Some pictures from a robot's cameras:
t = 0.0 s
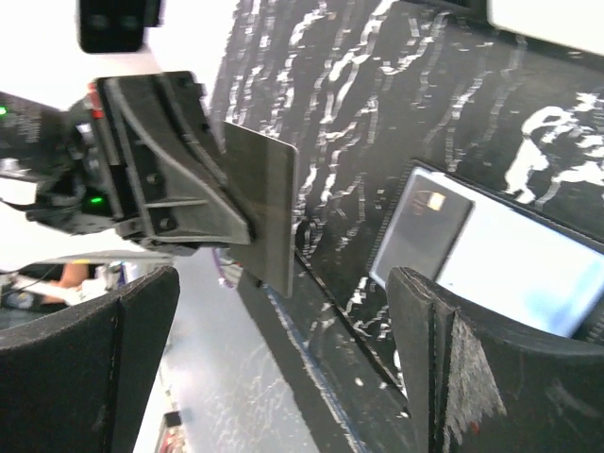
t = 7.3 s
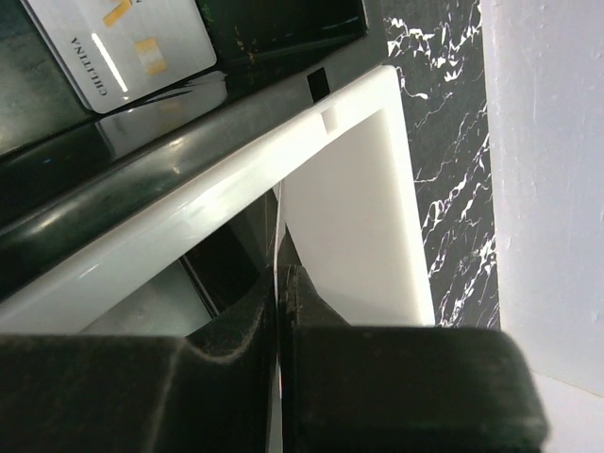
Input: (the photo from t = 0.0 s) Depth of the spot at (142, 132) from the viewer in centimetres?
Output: 21.0 cm.
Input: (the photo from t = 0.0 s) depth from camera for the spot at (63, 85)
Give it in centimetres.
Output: 59.3 cm.
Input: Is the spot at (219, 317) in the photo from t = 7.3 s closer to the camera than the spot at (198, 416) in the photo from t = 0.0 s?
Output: Yep.
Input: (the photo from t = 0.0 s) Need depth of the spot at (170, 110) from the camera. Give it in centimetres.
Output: 22.7 cm.
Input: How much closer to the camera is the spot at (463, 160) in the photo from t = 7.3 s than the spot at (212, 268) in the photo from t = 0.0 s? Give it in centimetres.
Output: 26.5 cm.
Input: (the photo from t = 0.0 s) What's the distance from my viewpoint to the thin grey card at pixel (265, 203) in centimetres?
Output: 18.7 cm.
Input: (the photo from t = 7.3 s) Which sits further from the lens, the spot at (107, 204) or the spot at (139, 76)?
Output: The spot at (139, 76).
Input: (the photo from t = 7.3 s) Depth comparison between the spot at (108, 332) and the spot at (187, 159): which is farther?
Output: The spot at (108, 332).
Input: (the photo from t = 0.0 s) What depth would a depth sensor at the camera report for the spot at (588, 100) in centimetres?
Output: 19.1 cm.
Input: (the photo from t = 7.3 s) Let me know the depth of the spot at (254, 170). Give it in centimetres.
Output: 8.3 cm.
